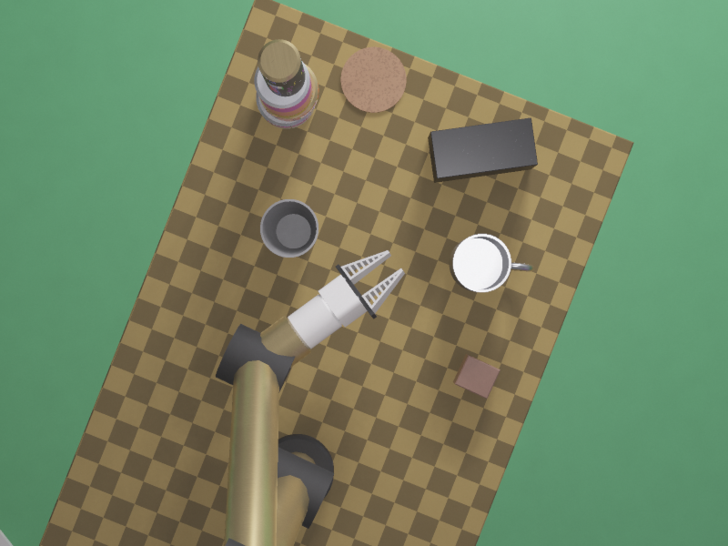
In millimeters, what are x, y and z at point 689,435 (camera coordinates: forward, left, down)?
(2616, -638, 319)

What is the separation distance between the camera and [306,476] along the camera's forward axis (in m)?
1.75

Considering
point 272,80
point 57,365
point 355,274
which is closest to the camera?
point 272,80

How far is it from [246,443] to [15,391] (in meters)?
1.08

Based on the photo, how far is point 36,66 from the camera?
2.62 m

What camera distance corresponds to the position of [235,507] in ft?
5.28

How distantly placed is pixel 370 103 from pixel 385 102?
0.070ft

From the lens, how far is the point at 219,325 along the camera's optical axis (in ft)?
6.38

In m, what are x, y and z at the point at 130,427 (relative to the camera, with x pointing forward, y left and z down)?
(1.943, 0.340, 0.225)

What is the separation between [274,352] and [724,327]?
1.16 m

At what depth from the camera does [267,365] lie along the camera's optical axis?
1.80 m

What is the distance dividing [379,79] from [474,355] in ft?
1.39

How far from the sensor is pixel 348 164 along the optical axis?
6.381ft

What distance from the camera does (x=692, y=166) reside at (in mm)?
2620

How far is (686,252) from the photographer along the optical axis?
103.10 inches

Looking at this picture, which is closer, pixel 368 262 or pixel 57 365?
pixel 368 262

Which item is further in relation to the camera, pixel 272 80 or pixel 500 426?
pixel 500 426

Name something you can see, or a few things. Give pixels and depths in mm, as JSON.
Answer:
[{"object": "mug", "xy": [482, 263], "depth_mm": 1940}, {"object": "box", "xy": [482, 150], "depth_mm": 1862}]
